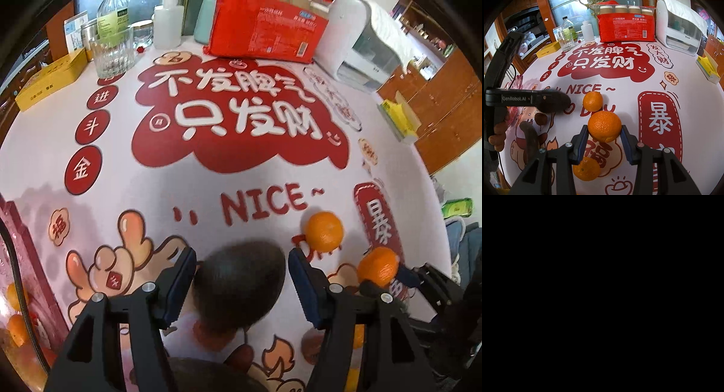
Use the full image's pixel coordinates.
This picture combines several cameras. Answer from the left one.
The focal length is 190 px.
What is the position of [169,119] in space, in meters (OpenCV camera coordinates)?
(-0.083, -0.100, 0.192)

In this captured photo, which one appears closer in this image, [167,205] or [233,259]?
[233,259]

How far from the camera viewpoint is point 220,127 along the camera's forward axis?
0.20 meters

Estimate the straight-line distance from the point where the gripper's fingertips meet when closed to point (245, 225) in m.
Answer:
0.04

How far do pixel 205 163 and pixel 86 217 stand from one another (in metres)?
0.13

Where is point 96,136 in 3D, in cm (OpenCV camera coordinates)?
(-17.2, -8.2, 16.3)

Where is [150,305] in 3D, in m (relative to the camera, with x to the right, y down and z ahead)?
(-0.039, 0.044, 0.065)

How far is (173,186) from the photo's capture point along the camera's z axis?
0.543ft

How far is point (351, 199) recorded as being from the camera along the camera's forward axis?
8.45 inches

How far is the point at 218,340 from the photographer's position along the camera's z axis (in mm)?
108

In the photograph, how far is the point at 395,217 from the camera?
0.765 feet

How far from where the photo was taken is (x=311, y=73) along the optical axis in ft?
1.12

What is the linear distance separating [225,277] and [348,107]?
1.391ft

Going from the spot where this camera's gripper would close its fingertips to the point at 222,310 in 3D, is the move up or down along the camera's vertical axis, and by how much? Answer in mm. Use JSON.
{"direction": "down", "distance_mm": 32}

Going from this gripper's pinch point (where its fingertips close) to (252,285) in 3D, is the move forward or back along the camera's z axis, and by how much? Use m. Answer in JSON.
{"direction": "back", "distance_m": 0.026}

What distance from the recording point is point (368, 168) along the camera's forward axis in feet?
0.83

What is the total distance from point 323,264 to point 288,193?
0.08 m

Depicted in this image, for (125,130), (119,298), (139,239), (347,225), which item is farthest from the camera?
(347,225)

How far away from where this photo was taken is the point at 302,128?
0.788 feet

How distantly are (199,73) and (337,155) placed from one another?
0.824 feet

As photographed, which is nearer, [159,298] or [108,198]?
[159,298]

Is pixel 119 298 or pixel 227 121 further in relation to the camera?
pixel 227 121

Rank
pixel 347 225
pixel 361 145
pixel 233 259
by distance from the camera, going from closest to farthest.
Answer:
1. pixel 233 259
2. pixel 347 225
3. pixel 361 145

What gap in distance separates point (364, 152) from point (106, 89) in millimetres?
451

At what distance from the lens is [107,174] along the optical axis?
0.15 metres

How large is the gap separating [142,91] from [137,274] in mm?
240

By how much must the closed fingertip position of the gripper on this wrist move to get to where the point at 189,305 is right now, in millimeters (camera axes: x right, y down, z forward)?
(-41, 48, 1)
